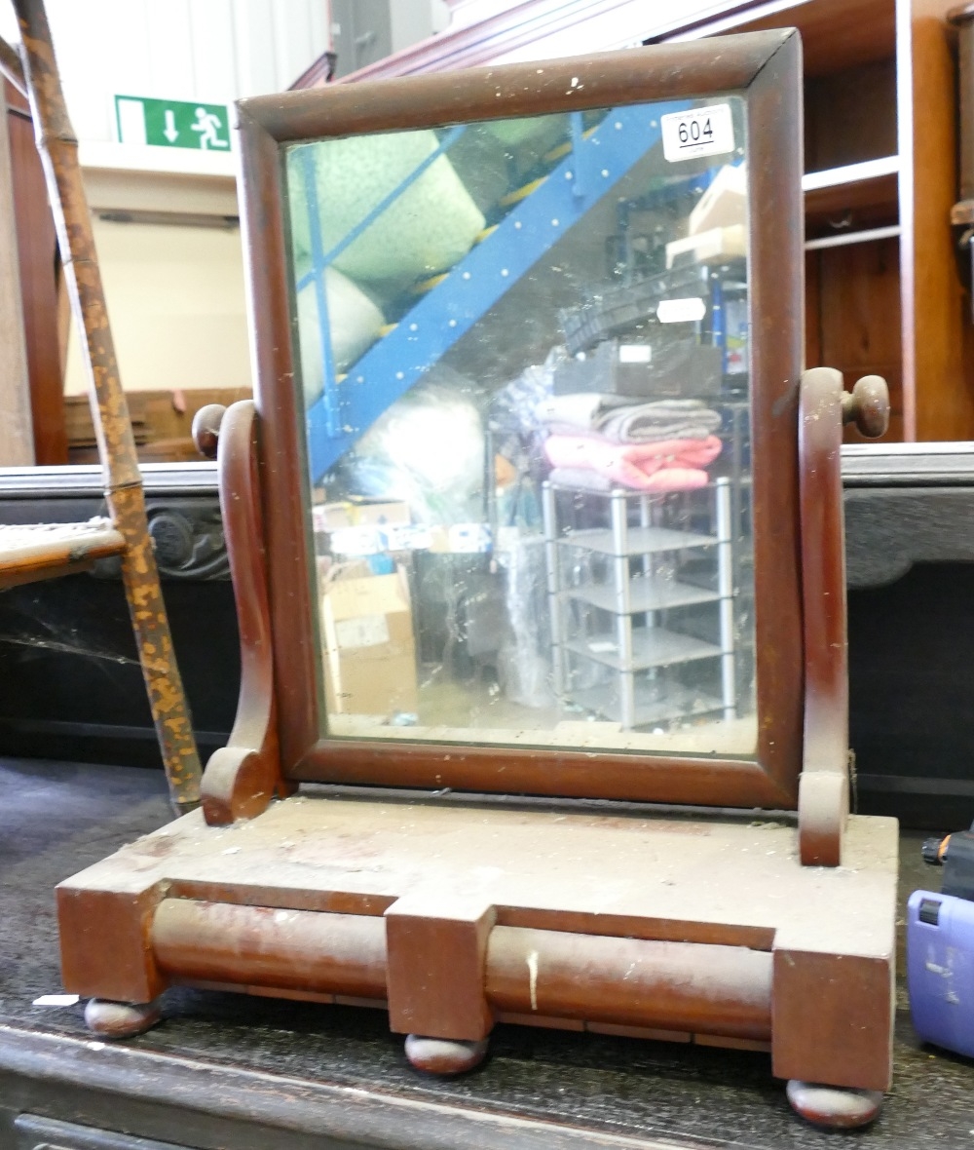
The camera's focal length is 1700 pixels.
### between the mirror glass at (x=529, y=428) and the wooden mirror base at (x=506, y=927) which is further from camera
mirror glass

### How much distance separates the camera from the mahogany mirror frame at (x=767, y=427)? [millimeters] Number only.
1058

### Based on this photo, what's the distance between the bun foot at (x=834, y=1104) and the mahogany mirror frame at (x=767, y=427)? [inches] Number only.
15.9

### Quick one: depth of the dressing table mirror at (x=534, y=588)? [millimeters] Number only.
1148

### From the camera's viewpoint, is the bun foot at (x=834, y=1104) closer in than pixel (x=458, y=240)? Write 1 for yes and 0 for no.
1

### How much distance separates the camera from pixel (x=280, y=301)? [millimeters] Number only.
1144

